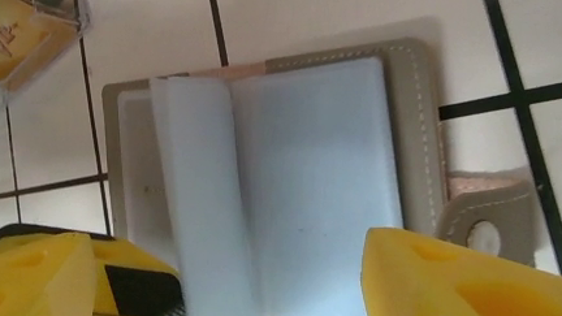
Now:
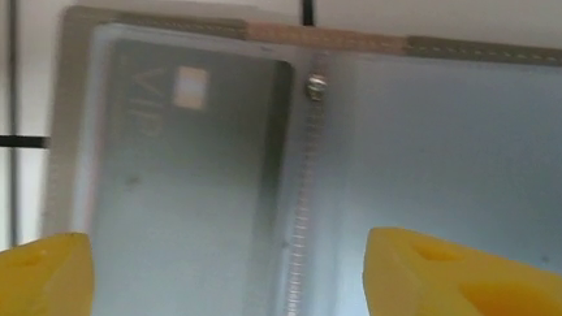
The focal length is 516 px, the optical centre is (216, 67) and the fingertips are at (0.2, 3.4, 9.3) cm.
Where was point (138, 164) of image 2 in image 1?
[147, 177]
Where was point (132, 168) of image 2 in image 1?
[144, 181]
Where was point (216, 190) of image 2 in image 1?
[186, 186]
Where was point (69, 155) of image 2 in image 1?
[119, 180]
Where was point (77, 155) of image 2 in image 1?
[122, 179]
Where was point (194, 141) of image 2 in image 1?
[170, 156]
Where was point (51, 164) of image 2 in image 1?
[112, 188]
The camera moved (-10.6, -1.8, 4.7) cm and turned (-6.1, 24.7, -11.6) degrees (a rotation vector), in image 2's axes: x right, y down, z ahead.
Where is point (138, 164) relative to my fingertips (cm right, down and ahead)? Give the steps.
Same point in image 1: (147, 177)
Lens distortion: small
With the camera's turn undone = (147, 177) rotated by (6.1, -24.7, 11.6) degrees = (-126, 91)
Shift in x = -126 - 138 = -264 px
Pixels from centre = -126 - 216 = -342 px
Depth = (focal length * move right - pixels from centre * move ahead) / shift = (516 * (-10.6) - (-342) * 4.7) / (-264) = (-5469.6 - (-1607.4)) / (-264) = -3862.2 / (-264) = 14.6 cm
Right of the camera = (x - centre x) * depth / focal length = (138 - 216) * 14.6 / 516 = -2.2 cm
Down from the camera = (y - centre y) * depth / focal length = (164 - 67) * 14.6 / 516 = 2.7 cm
Offset = (right, down, depth) - fingertips = (-2.2, 2.7, 14.6) - (0.2, 3.4, 9.3) = (-2.4, -0.7, 5.3) cm
Would the fingertips close on that exact spot? no
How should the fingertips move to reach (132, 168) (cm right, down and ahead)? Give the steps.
Same point in image 1: (144, 181)
Lens distortion: small
With the camera's turn undone = (144, 181) rotated by (6.1, -24.7, 11.6) degrees = (-130, 95)
Shift in x = -130 - 132 = -262 px
Pixels from centre = -130 - 216 = -346 px
Depth = (focal length * move right - pixels from centre * move ahead) / shift = (516 * (-10.6) - (-346) * 4.7) / (-262) = (-5469.6 - (-1626.2)) / (-262) = -3843.4 / (-262) = 14.7 cm
Right of the camera = (x - centre x) * depth / focal length = (132 - 216) * 14.7 / 516 = -2.4 cm
Down from the camera = (y - centre y) * depth / focal length = (168 - 67) * 14.7 / 516 = 2.9 cm
Offset = (right, down, depth) - fingertips = (-2.4, 2.9, 14.7) - (0.2, 3.4, 9.3) = (-2.6, -0.5, 5.4) cm
Would the fingertips close on that exact spot? no
